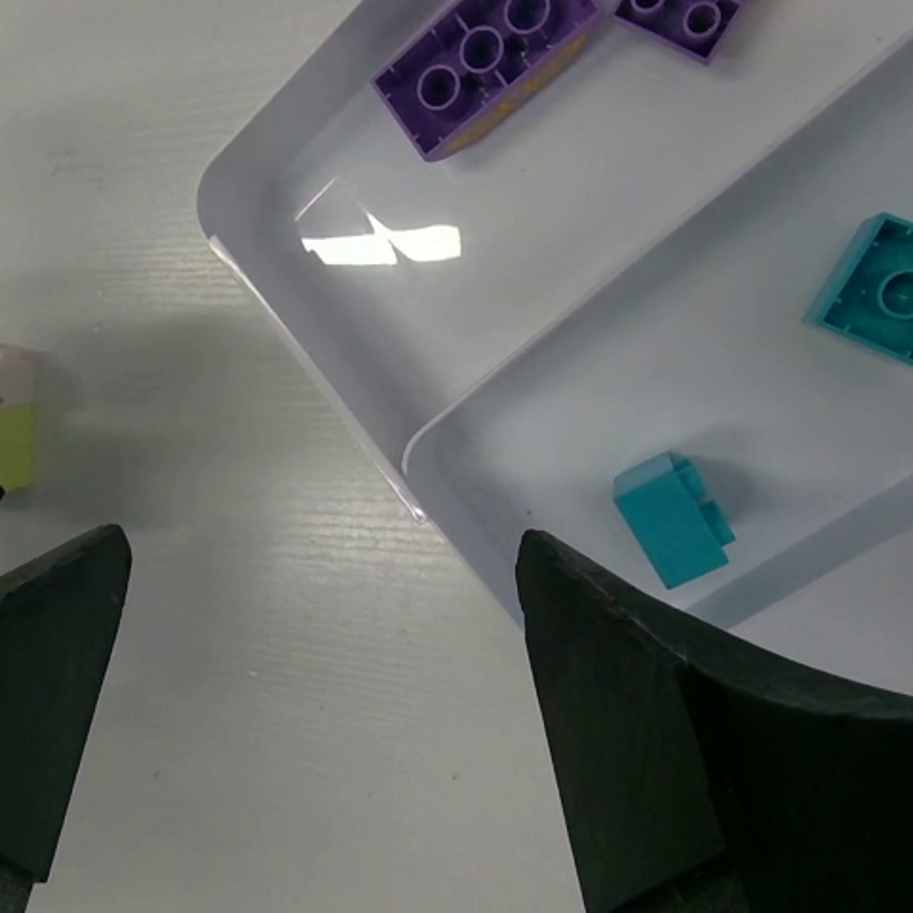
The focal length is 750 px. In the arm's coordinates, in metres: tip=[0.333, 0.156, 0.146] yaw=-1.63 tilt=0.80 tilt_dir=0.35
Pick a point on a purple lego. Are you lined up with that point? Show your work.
Purple lego: at (489, 52)
Where the gripper would land if it went straight down: (465, 455)
Error right in the image ≈ 0.008 m
Error up in the image ≈ 0.126 m
Image right, in the arm's axes = (cos(yaw), sin(yaw)) = (cos(-1.63), sin(-1.63)) = (-0.059, -0.998)
Image up, in the arm's axes = (-sin(yaw), cos(yaw)) = (0.998, -0.059)
Move = error right * image right + error up * image up = 0.008 * (-0.059, -0.998) + 0.126 * (0.998, -0.059) = (0.125, -0.015) m
New position = tip + move = (0.333, 0.156) + (0.125, -0.015) = (0.458, 0.141) m
Distance to move = sqrt(0.125^2 + (-0.015)^2) = 0.126 m
Lined up (within 0.02 m)? 0.126 >= 0.02, so no
